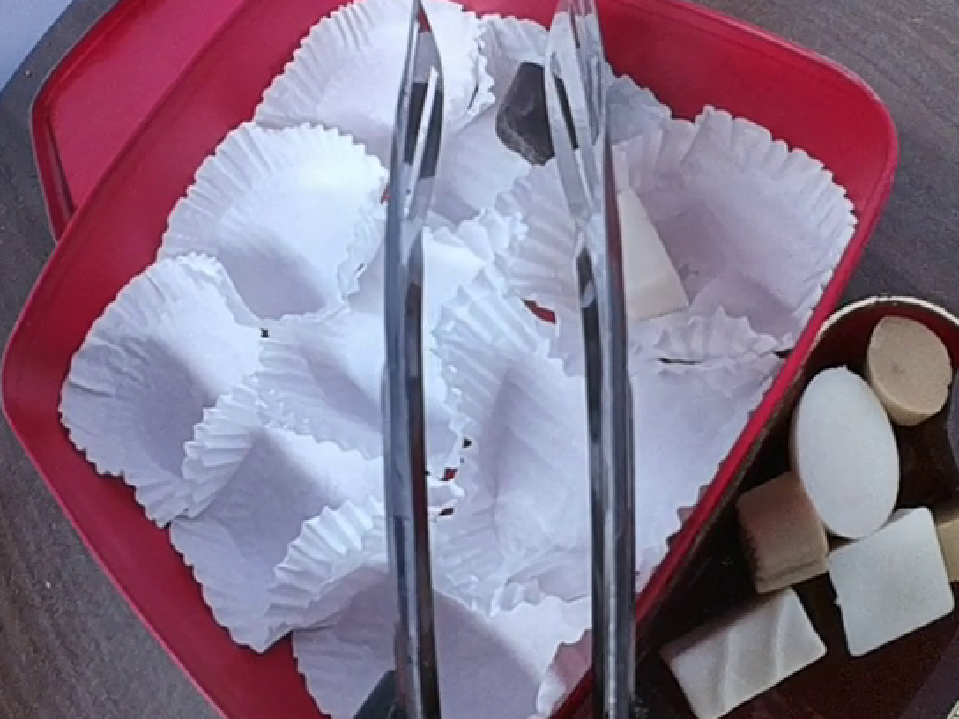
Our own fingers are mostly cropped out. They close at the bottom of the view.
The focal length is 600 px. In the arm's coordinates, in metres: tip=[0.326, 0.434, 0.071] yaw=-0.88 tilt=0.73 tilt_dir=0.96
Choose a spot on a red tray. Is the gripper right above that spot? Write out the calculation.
Red tray: at (129, 88)
Going straight down, the gripper lands at: (558, 650)
Error right in the image: about -0.208 m
Error up in the image: about 0.242 m
Image right, in the arm's axes = (cos(yaw), sin(yaw)) = (cos(-0.88), sin(-0.88)) = (0.637, -0.771)
Image up, in the arm's axes = (-sin(yaw), cos(yaw)) = (0.771, 0.637)
Move = error right * image right + error up * image up = -0.208 * (0.637, -0.771) + 0.242 * (0.771, 0.637) = (0.054, 0.315) m
Goal = tip + move = (0.326, 0.434) + (0.054, 0.315) = (0.380, 0.749) m
Length of the move = sqrt(0.054^2 + 0.315^2) = 0.320 m
Lined up (within 0.02 m)? 0.320 >= 0.02, so no
